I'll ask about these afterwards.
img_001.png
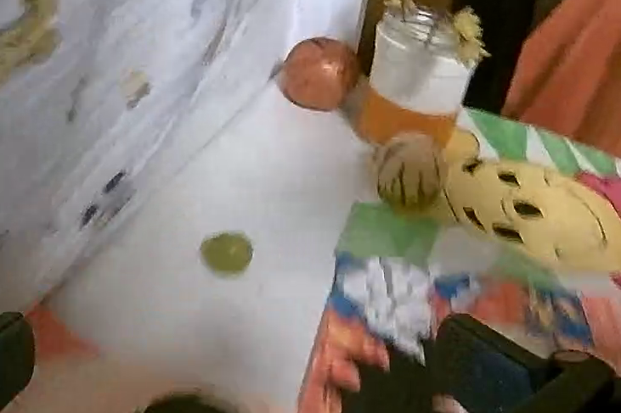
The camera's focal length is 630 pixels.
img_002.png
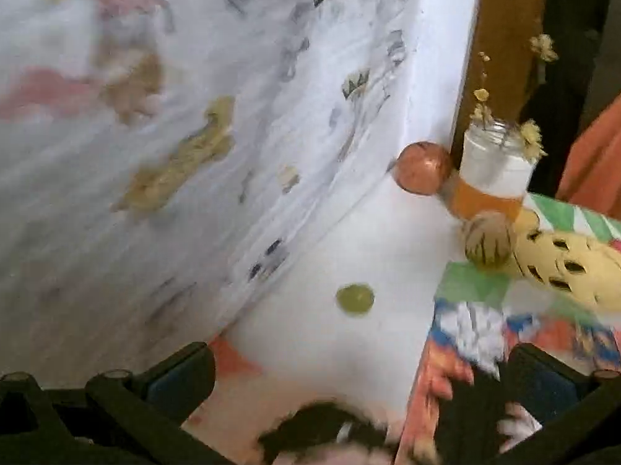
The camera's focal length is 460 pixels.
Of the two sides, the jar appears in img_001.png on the right.
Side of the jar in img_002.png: right.
